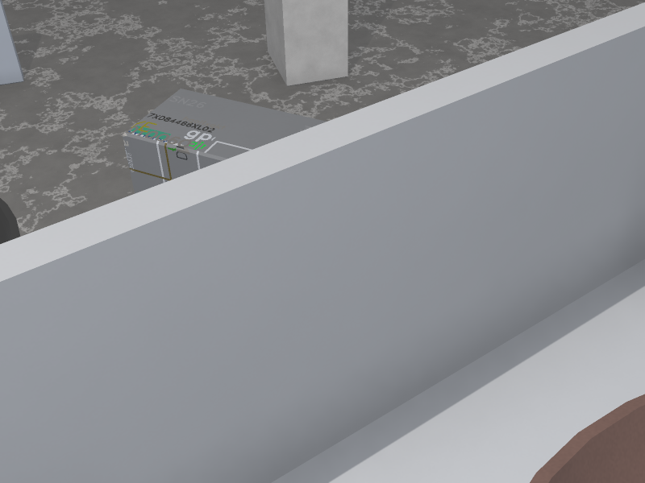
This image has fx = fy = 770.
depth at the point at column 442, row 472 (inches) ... 10
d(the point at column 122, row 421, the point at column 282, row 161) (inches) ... 3
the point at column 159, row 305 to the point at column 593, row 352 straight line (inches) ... 7
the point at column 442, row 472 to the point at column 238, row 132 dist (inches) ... 5
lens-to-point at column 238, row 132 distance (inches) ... 10
